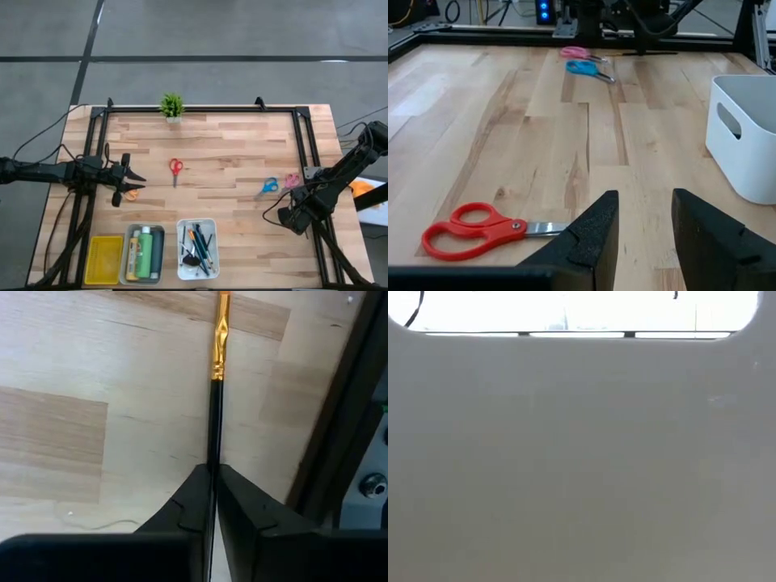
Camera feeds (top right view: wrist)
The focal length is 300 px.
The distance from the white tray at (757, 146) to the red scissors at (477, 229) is 9.7 inches.
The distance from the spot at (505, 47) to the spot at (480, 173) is 17.6 inches.
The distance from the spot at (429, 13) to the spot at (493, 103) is 134.6 inches.
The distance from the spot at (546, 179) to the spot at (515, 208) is 1.8 inches.
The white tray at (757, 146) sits 9.9 inches from the camera.
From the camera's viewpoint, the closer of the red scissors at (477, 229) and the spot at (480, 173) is the red scissors at (477, 229).
